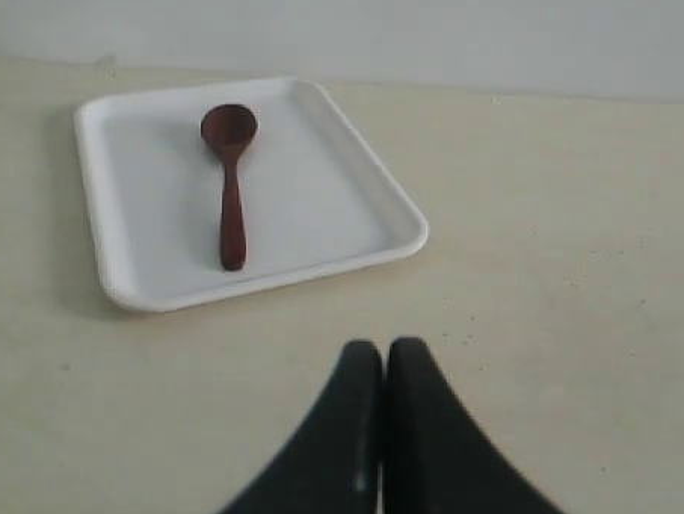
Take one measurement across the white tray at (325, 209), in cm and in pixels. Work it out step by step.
Real size ~ 19.9 cm
Opposite edges: (90, 212), (380, 161)
Size in the image = sqrt((380 - 90)**2 + (212 - 161)**2) = 294 px
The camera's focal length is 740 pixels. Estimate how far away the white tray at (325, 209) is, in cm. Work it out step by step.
Distance from the camera = focal length * real size / size in the image = 740 * 19.9 / 294 = 50.1 cm
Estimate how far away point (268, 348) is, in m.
0.394
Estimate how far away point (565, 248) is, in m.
0.490
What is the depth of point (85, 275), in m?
0.432
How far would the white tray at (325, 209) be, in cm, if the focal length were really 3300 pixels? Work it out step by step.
Distance from the camera = focal length * real size / size in the image = 3300 * 19.9 / 294 = 223.4 cm
